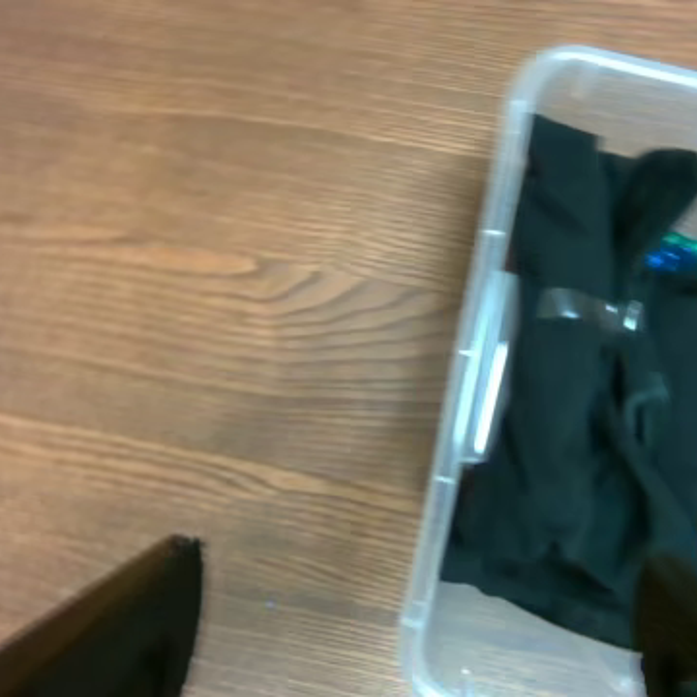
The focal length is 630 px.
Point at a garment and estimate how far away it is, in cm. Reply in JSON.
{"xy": [587, 492], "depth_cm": 26.8}
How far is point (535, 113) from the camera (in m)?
0.273
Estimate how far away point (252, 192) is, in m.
0.398
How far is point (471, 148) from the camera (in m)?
0.403
